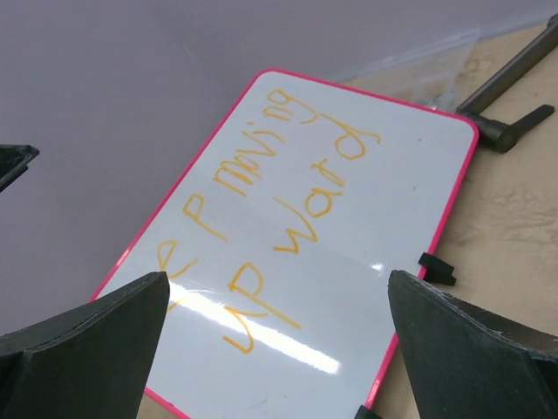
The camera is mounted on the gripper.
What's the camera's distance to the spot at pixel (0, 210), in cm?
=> 70 centimetres, roughly.
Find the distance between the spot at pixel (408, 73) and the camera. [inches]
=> The depth is 25 inches.
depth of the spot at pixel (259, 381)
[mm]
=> I'd estimate 336 millimetres.
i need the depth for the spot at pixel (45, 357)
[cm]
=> 7 centimetres or so.
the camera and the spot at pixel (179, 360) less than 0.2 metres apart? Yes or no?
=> No
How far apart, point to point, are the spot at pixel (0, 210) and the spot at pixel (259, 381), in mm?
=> Roughly 638 millimetres.
